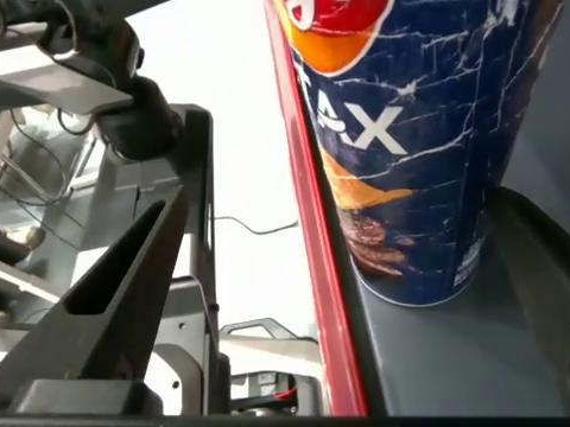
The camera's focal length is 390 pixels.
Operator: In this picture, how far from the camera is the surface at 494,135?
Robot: roughly 9.8 cm
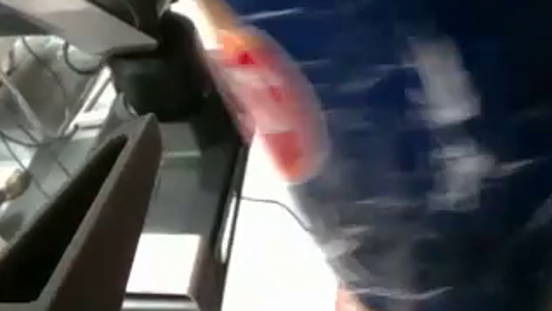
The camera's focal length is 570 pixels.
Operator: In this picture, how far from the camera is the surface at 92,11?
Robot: roughly 43.8 cm
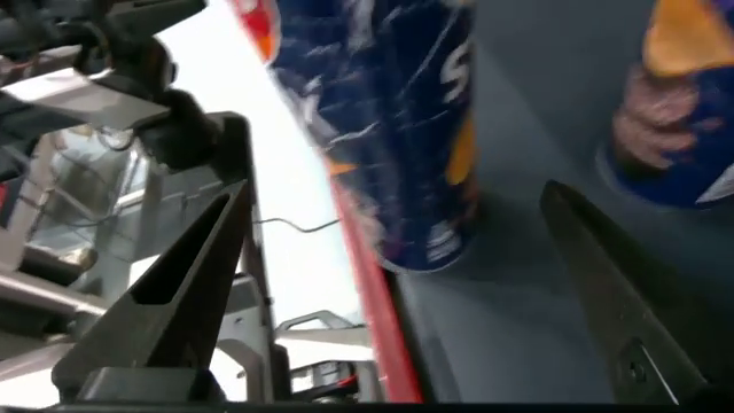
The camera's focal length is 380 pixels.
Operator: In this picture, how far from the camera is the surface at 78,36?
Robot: roughly 34.4 cm
